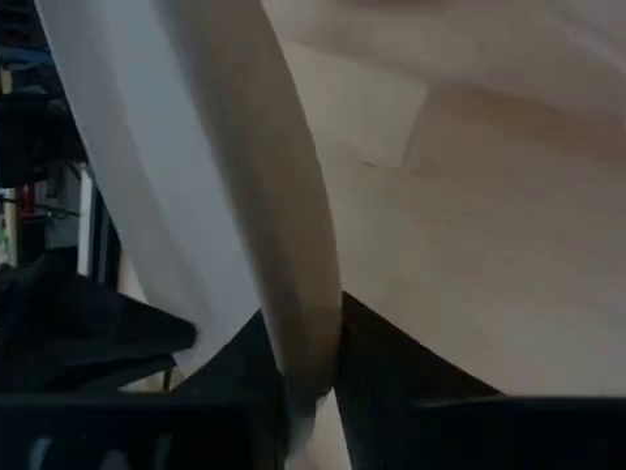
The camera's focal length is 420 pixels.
The camera is separated from the spot at (356, 340) by 79 millimeters.
The spot at (198, 307) sits 187 millimeters from the camera.
Seen from the camera, the spot at (137, 345) lies further off than the spot at (202, 381) by about 116 millimeters.
From the viewpoint, the spot at (30, 150) is farther than the spot at (235, 184) by approximately 344 millimeters.
From the viewpoint of this photo, the spot at (588, 372) is 166 millimeters away.
